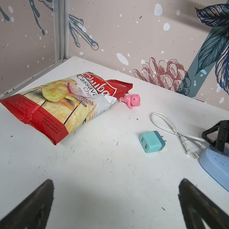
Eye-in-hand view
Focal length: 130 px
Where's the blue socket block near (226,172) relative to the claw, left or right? right
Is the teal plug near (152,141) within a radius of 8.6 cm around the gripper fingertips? no
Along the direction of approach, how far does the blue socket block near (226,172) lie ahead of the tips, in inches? ~4.9 in
